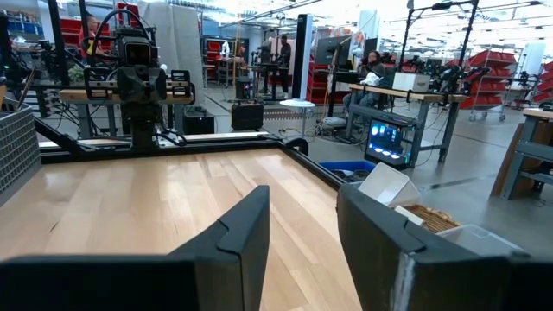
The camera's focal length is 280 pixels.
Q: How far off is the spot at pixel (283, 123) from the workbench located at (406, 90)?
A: 195.8 cm.
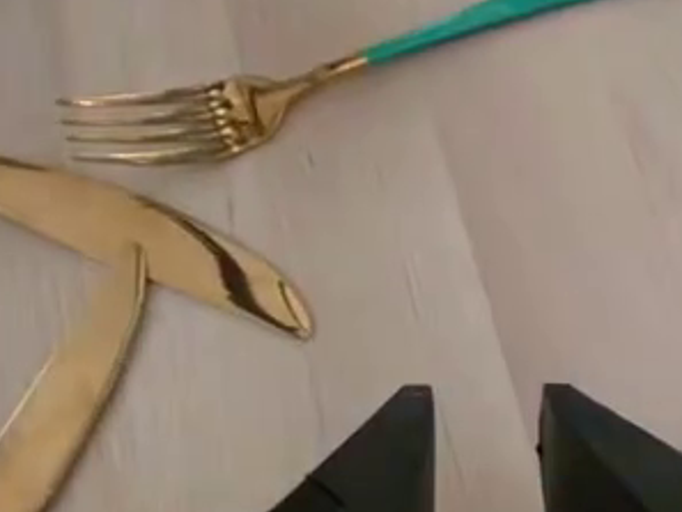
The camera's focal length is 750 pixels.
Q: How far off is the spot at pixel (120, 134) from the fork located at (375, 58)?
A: 7.3 cm.
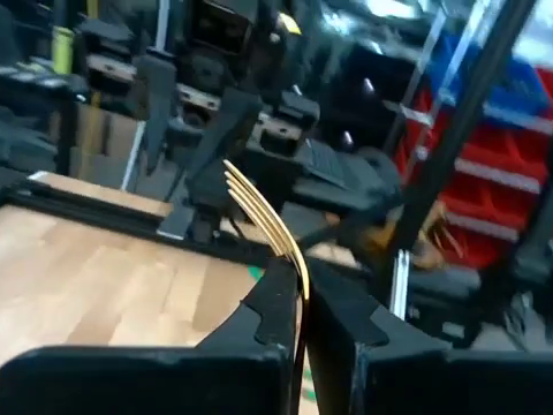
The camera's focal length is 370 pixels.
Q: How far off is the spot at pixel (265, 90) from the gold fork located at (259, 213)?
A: 20.1 cm.
